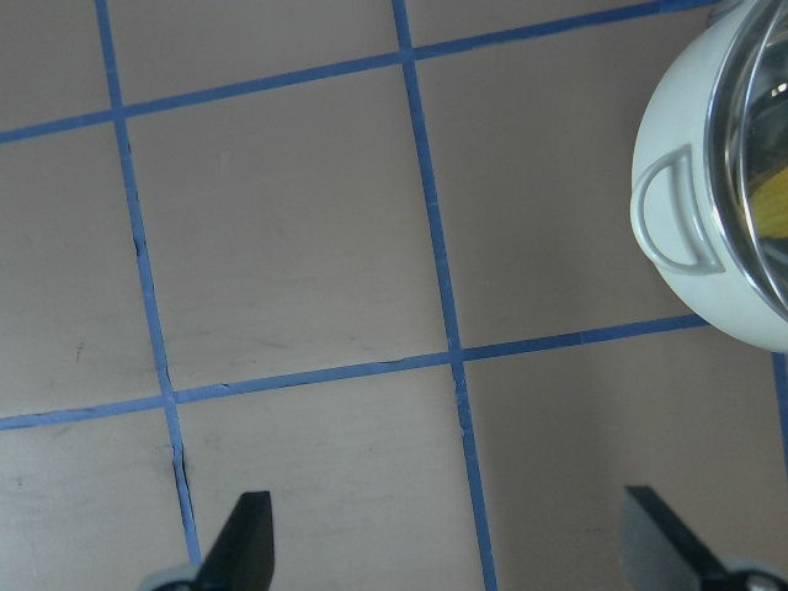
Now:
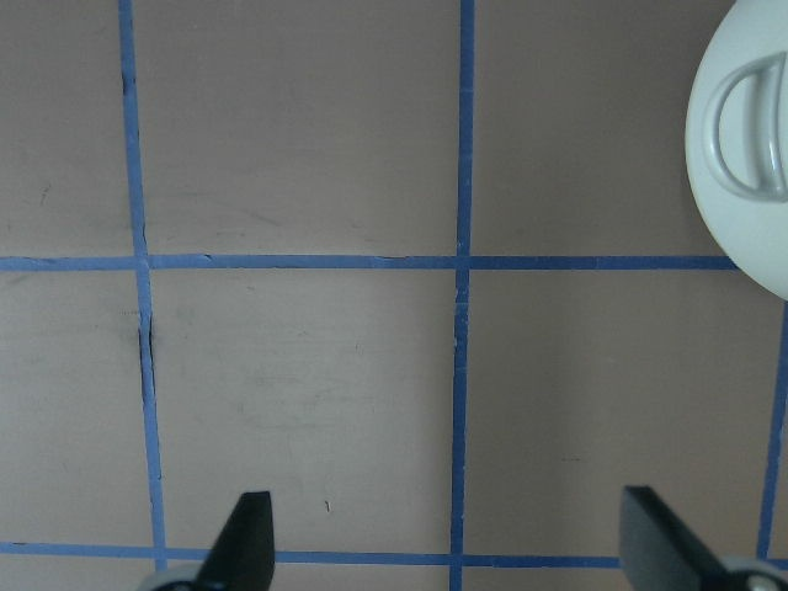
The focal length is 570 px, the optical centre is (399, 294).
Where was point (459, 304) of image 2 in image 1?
[459, 395]
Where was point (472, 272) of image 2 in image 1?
[466, 364]
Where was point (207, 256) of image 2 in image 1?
[225, 385]
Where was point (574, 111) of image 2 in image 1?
[532, 205]
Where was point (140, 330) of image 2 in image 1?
[174, 461]
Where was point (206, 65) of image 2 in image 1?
[203, 220]
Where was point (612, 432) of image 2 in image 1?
hidden
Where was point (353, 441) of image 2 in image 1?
[382, 540]
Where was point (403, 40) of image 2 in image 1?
[369, 170]
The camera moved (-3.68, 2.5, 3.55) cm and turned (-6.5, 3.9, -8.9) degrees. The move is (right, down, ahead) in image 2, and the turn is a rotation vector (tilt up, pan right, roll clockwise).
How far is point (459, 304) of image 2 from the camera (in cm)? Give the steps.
Same point in image 1: (459, 395)
Lens distortion: small
Without the rotation = (459, 395) rotated by (6.5, -3.9, 8.9) degrees = (408, 334)
Shift in x = 408 - 459 = -51 px
Pixels from centre = 408 - 399 = 9 px
Depth = (focal length · move right - pixels from centre · move ahead) / shift = (570 · (-3.68) - 9 · 3.55) / (-51) = (-2097.6 - 31.95) / (-51) = -2129.55 / (-51) = 41.8 cm
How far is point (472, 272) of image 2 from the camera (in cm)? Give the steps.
Same point in image 1: (466, 364)
Lens distortion: small
Without the rotation = (466, 364) rotated by (6.5, -3.9, 8.9) degrees = (420, 305)
Shift in x = 420 - 472 = -52 px
Pixels from centre = 420 - 399 = 21 px
Depth = (focal length · move right - pixels from centre · move ahead) / shift = (570 · (-3.68) - 21 · 3.55) / (-52) = (-2097.6 - 74.55) / (-52) = -2172.15 / (-52) = 41.8 cm
